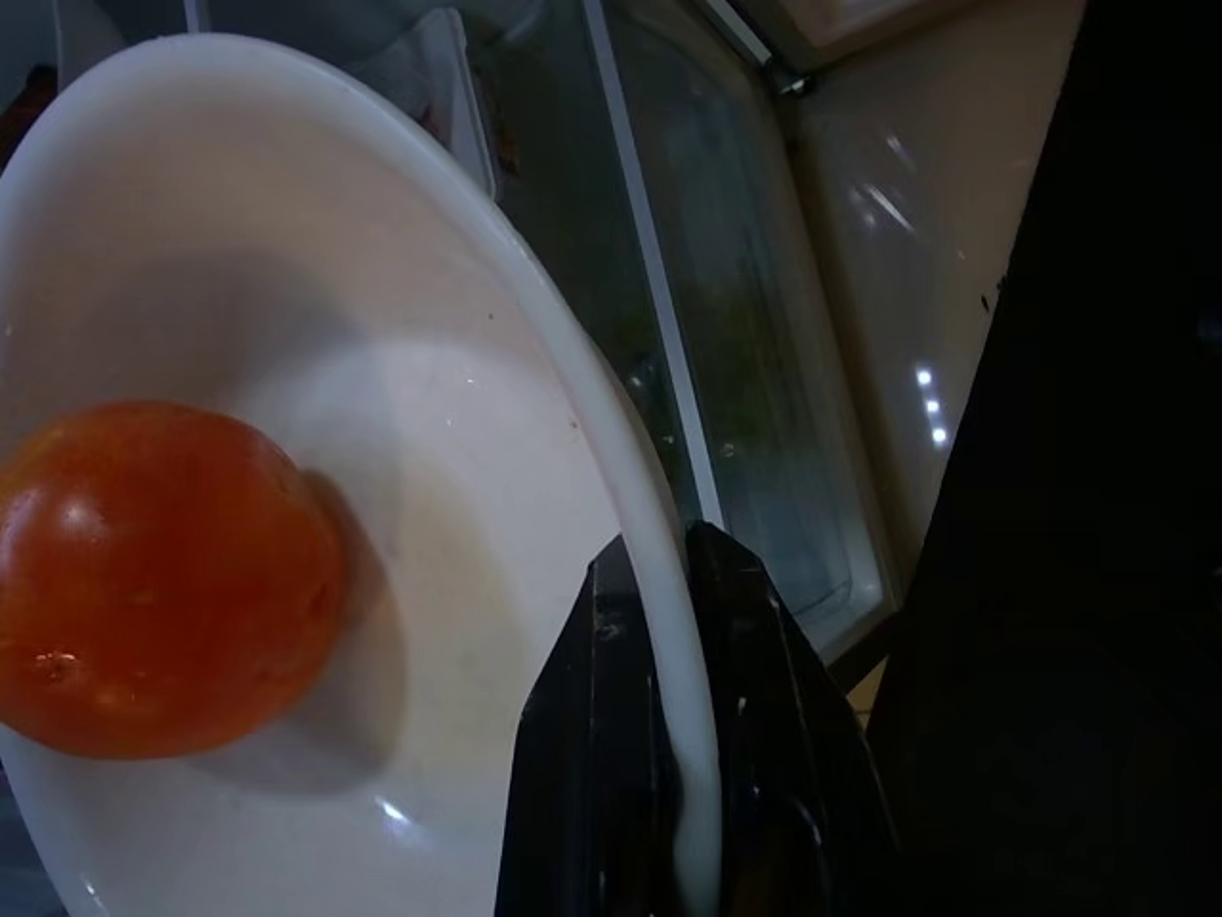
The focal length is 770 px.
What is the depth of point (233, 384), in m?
0.152
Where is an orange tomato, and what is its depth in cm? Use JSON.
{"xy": [163, 575], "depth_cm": 11.5}
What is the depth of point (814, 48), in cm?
77.3
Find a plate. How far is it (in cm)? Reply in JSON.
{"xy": [384, 383], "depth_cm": 13.7}
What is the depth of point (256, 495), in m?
0.129
